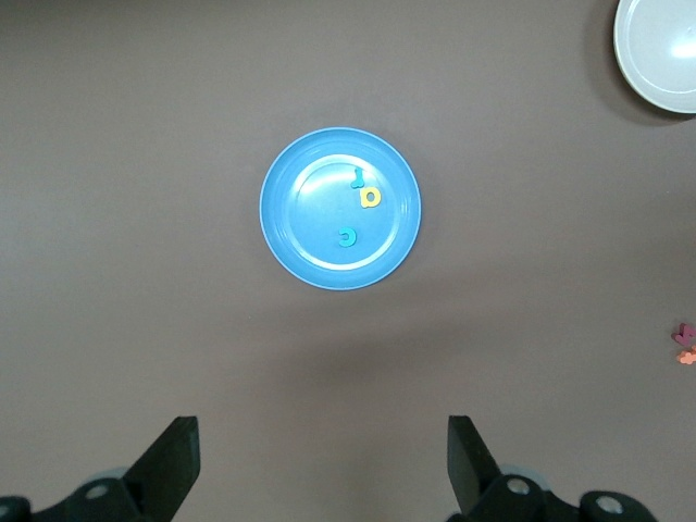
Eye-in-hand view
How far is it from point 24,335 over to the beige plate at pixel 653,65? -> 87.5 centimetres.
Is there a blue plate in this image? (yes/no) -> Yes.
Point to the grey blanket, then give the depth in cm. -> Not in the image.
